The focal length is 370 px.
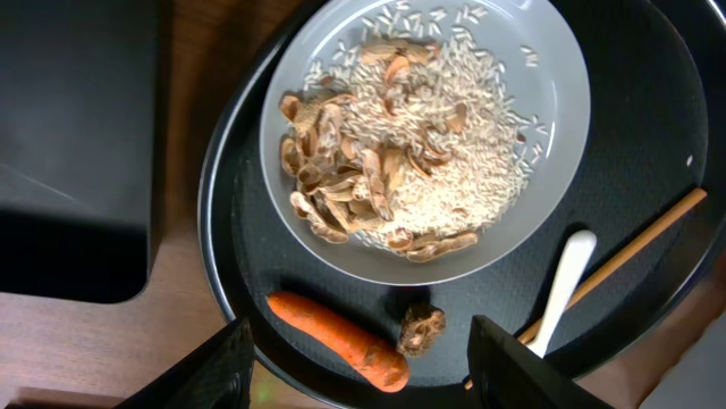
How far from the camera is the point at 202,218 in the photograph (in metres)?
0.215

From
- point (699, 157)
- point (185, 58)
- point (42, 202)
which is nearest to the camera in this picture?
point (185, 58)

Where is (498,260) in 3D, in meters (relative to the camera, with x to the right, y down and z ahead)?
(0.101, 0.041, 0.275)

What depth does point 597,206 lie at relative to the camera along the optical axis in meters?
0.261

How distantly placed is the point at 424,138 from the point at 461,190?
0.142 feet

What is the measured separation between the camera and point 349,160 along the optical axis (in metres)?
0.210

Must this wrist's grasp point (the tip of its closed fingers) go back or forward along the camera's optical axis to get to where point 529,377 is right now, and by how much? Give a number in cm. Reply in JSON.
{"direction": "back", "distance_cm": 3.2}

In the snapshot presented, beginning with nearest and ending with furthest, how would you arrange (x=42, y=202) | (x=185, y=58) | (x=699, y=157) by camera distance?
(x=185, y=58)
(x=42, y=202)
(x=699, y=157)

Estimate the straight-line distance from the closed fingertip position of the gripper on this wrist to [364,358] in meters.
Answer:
0.192

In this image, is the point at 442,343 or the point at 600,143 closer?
the point at 600,143

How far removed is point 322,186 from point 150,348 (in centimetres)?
19.8

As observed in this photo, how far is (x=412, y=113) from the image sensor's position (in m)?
0.201

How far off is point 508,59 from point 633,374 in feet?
1.148

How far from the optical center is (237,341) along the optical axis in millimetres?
83

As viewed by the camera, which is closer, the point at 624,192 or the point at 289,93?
the point at 289,93

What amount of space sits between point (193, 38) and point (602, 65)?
0.761ft

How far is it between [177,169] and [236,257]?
0.227ft

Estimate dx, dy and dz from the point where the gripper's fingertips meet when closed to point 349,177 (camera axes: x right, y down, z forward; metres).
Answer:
(-0.007, -0.049, 0.114)

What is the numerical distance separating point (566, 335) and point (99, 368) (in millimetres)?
387

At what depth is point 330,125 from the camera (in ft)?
0.668

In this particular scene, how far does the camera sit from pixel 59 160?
209mm

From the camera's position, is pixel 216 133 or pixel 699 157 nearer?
pixel 216 133

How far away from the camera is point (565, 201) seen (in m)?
0.257

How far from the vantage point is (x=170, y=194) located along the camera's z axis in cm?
22.7

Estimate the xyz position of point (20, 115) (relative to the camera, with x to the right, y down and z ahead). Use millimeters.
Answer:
(-184, -48, 196)

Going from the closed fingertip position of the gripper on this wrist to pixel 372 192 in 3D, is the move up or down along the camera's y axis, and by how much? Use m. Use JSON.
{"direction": "up", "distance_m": 0.041}

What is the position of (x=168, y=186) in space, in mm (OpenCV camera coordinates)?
(-119, -11, 224)
